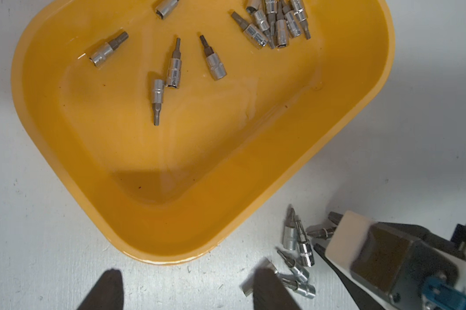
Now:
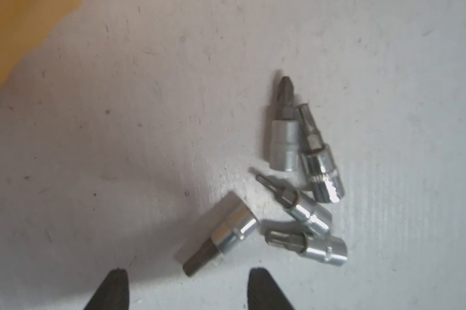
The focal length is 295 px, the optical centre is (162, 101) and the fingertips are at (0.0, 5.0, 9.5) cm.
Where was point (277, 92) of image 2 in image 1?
[288, 215]
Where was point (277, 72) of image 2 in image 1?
[289, 204]
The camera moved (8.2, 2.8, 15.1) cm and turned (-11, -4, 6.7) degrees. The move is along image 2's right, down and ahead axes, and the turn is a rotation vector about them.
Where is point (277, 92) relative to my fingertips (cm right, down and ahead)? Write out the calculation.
Match in image 1: (288, 215)
Lens distortion: small, but non-square pixels can throw off triangulation
Depth by eye ≈ 11.5 cm
Right of the camera = (x − centre x) × depth ÷ focal length = (277 − 162) × 11.5 ÷ 295 = 4.5 cm
Down from the camera = (y − centre y) × depth ÷ focal length = (92 − 101) × 11.5 ÷ 295 = -0.4 cm
From the fingertips = (right, down, depth) − fingertips = (4.5, -0.4, 11.5) − (0.0, 5.0, 9.5) = (4.5, -5.4, 2.0) cm
Would closing now pinch that exact spot? no
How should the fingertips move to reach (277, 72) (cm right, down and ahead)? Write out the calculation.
Match in image 1: (289, 204)
Lens distortion: small, but non-square pixels can throw off triangulation
Depth by eye ≈ 11.4 cm
Right of the camera = (x − centre x) × depth ÷ focal length = (277 − 162) × 11.4 ÷ 295 = 4.4 cm
Down from the camera = (y − centre y) × depth ÷ focal length = (72 − 101) × 11.4 ÷ 295 = -1.1 cm
From the fingertips = (right, down, depth) − fingertips = (4.4, -1.1, 11.4) − (0.0, 5.0, 9.5) = (4.4, -6.1, 1.9) cm
Would closing now pinch that exact spot? no
